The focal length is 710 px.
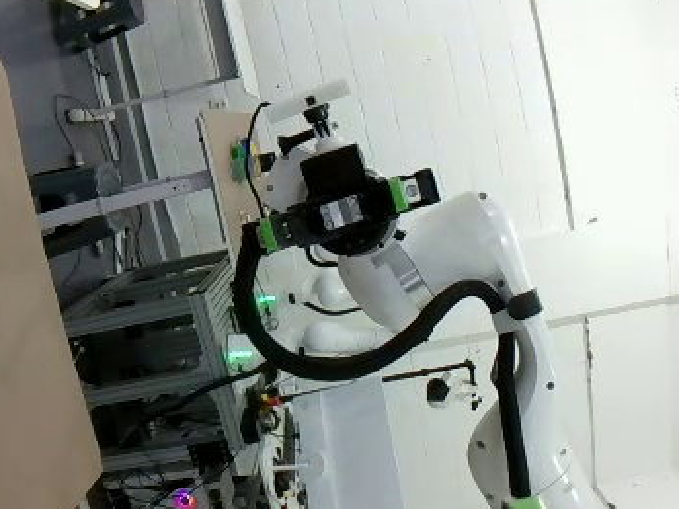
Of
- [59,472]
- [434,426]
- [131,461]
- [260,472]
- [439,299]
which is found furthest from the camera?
[434,426]

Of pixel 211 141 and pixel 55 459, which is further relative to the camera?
pixel 211 141

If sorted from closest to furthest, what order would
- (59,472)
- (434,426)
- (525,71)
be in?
1. (59,472)
2. (525,71)
3. (434,426)

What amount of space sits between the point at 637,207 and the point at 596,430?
1495mm

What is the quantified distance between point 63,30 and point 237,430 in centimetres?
224.0

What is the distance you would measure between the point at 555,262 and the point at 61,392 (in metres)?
3.82

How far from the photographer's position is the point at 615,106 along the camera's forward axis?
4070 millimetres

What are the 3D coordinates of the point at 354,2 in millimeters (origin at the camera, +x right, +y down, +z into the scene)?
(101, -1494, 4033)

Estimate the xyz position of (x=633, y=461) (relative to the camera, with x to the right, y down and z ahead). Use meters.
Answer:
(2.052, 1.371, 4.468)

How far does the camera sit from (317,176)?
0.59 meters

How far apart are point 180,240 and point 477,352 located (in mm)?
1967

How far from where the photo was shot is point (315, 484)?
221.2cm

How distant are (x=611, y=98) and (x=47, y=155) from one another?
3183 millimetres

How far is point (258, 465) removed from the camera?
2.35 metres

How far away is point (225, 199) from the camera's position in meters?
2.42

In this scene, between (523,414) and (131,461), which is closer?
(523,414)

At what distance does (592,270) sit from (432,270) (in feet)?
12.72

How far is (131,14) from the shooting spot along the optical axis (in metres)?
3.41

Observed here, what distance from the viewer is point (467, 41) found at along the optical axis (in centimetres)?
404.8

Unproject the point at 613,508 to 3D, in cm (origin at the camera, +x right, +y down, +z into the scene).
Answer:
(182.3, 160.6, 419.8)

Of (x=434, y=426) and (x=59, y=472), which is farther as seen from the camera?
(x=434, y=426)

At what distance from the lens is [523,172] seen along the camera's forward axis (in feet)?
13.74

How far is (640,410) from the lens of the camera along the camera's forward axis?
4401 millimetres
